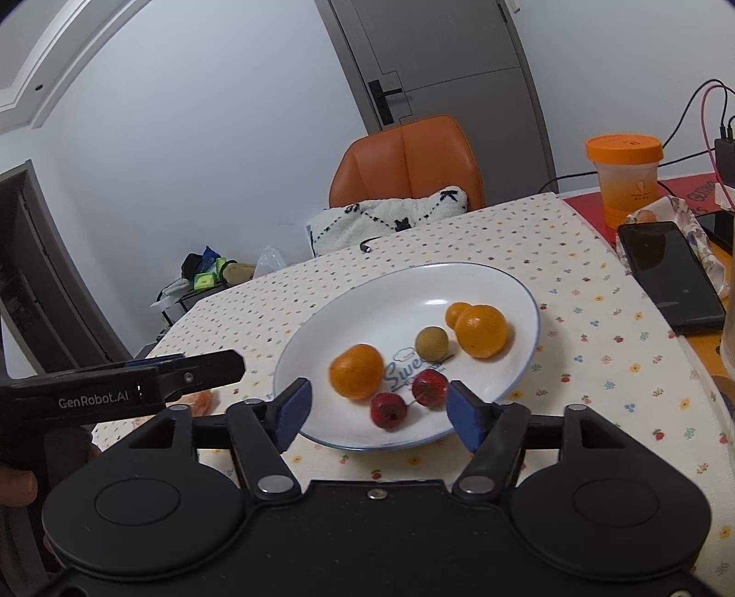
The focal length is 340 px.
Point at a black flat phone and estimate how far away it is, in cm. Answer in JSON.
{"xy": [665, 275], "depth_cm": 21.9}
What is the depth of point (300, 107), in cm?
151.0
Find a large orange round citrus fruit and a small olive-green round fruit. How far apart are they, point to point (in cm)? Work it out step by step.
Large orange round citrus fruit: at (356, 376), depth ≈ 23.2 cm
Small olive-green round fruit: at (431, 343), depth ≈ 25.0 cm
Offset across the image ≈ 5.8 cm
Depth offset = 25.0 - 23.2 = 1.8 cm
Distance = √(offset across the image² + depth offset²) = √(5.8² + 1.8²) = 6.1 cm
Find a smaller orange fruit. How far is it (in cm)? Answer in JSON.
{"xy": [454, 315], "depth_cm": 26.7}
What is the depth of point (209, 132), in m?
1.579
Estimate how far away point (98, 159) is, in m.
1.628
